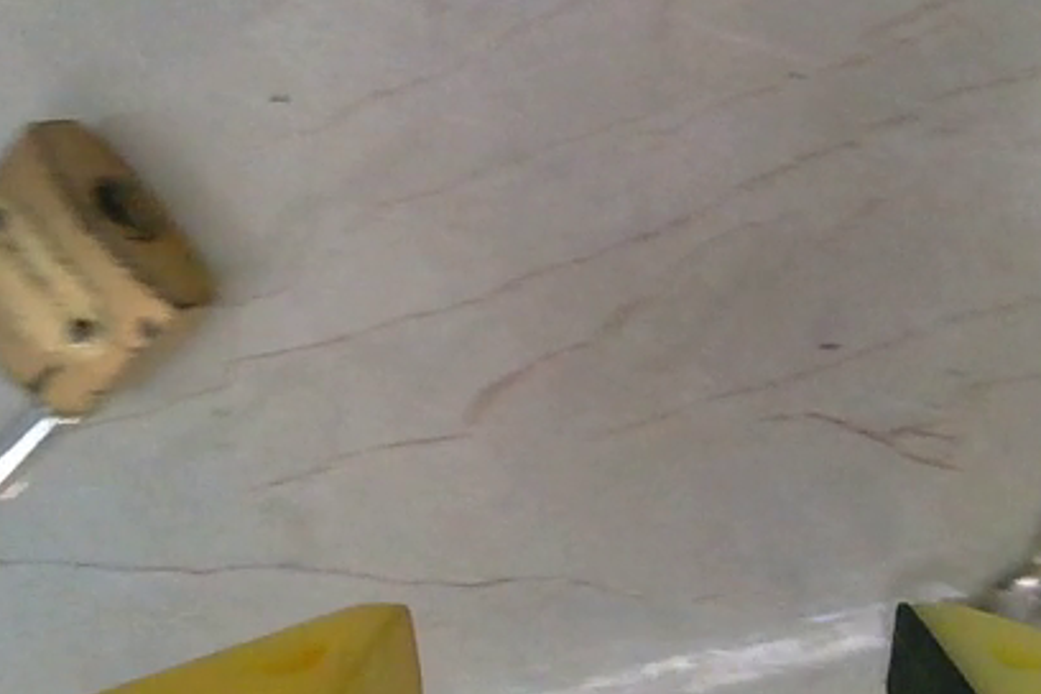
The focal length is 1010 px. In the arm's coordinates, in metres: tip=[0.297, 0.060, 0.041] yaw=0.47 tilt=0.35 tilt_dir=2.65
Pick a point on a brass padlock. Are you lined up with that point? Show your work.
Brass padlock: at (65, 264)
Going straight down, the gripper lands at: (705, 520)
Gap right in the picture: about -0.075 m
Gap up in the picture: about 0.033 m
Picture right, in the arm's axes = (cos(yaw), sin(yaw)) = (cos(0.47), sin(0.47)) = (0.892, 0.453)
Picture up, in the arm's axes = (-sin(yaw), cos(yaw)) = (-0.453, 0.892)
Move = gap right * picture right + gap up * picture up = -0.075 * (0.892, 0.453) + 0.033 * (-0.453, 0.892) = (-0.082, -0.005) m
Target = tip + move = (0.297, 0.060) + (-0.082, -0.005) = (0.215, 0.055) m
Distance to move = sqrt((-0.082)^2 + (-0.005)^2) = 0.082 m
Lined up (within 0.02 m)? 0.082 >= 0.02, so no
